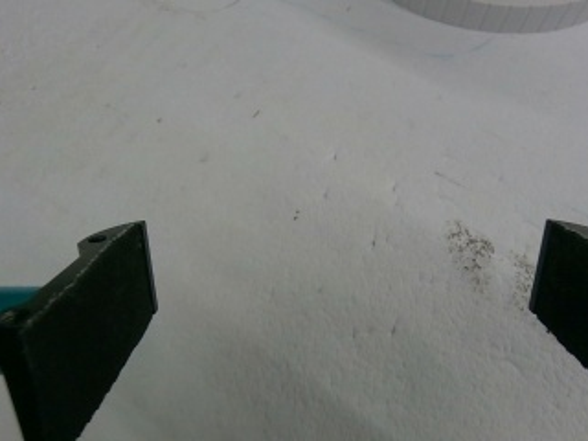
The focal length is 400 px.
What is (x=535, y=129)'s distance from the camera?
17.8 cm

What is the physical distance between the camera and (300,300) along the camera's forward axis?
0.145 metres

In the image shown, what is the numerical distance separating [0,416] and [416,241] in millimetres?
149

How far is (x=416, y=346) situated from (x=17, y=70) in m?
0.224

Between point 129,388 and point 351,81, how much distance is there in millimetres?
160

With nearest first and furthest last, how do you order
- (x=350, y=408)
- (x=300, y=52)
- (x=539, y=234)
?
(x=350, y=408) → (x=539, y=234) → (x=300, y=52)

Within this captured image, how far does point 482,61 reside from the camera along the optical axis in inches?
7.77

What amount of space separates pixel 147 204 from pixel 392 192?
0.100 metres

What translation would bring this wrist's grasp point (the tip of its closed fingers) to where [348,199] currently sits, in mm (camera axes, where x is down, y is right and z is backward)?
(-15, 12, -51)

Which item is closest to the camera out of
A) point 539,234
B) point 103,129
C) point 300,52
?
point 539,234

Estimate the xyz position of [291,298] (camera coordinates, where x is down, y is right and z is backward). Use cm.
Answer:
(2.8, -0.1, -14.5)

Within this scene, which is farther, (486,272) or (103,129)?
(103,129)

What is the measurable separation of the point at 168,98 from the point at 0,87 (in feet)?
0.274

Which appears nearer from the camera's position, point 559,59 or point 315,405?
point 315,405

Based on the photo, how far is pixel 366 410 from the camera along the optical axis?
12.8 cm

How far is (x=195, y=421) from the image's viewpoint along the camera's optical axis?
12.8cm

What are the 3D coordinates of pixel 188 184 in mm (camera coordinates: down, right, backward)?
(-15, -44, -167)

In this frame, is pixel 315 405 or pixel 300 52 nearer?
pixel 315 405

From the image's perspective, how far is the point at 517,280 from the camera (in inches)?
5.76

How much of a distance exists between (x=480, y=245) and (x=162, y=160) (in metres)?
0.135

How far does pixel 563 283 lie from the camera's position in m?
0.086

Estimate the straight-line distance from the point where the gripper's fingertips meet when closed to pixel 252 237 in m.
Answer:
0.051

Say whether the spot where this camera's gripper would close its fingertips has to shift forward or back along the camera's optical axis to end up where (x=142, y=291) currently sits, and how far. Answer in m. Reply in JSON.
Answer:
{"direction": "back", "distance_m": 0.023}

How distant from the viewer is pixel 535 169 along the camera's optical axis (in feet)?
0.550

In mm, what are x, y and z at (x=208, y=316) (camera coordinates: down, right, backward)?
(34, -30, -143)

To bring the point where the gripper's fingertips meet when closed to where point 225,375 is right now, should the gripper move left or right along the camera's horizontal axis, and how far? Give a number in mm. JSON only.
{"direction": "left", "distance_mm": 33}

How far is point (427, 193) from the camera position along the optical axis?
0.537ft
